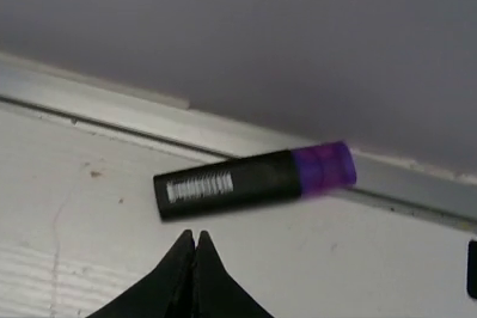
Determine the physical width of the purple-black highlighter.
=> 0.9 in.
Estimate the actual length of the purple-black highlighter.
=> 4.2 in.
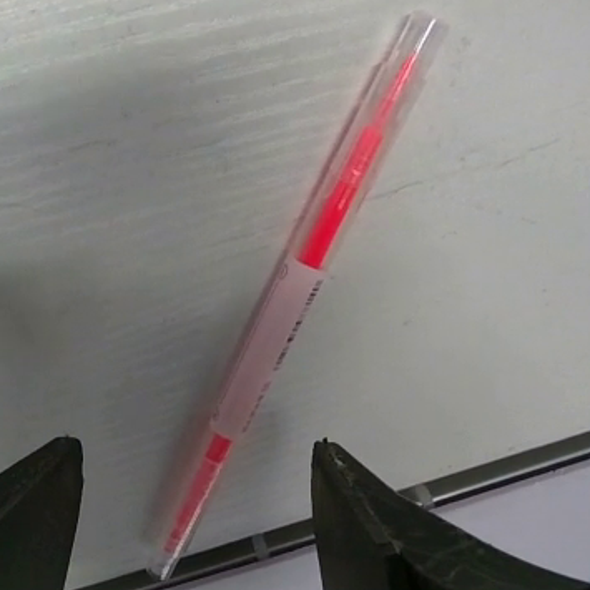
Determine the physical width of the pink pen.
=> 0.4 in.
Estimate the actual length of the pink pen.
=> 6.1 in.
